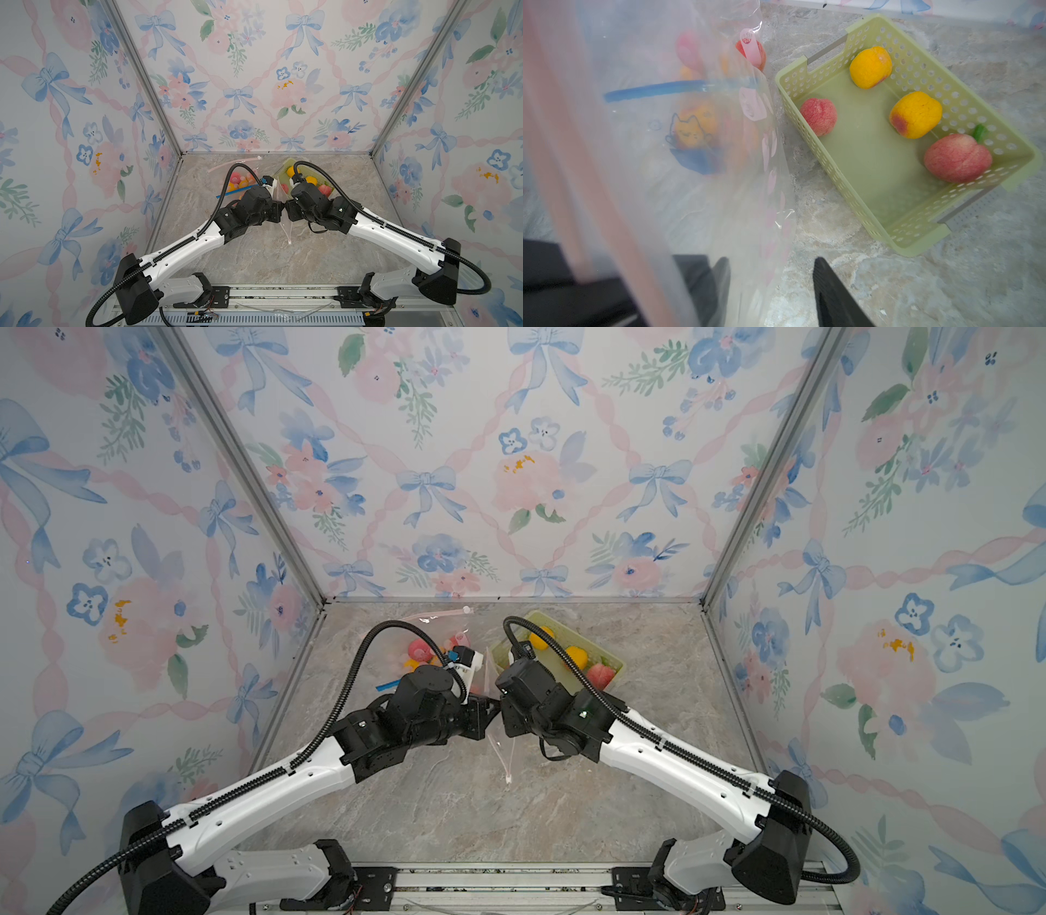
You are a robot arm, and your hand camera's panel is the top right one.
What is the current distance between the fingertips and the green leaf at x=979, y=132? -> 14.1 in
